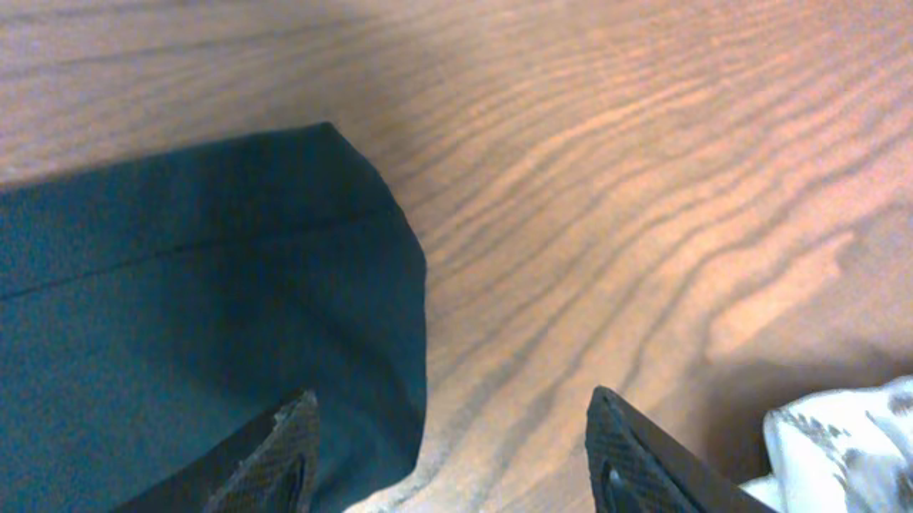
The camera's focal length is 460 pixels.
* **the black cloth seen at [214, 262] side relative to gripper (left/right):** left
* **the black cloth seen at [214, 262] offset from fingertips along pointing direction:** 6 cm
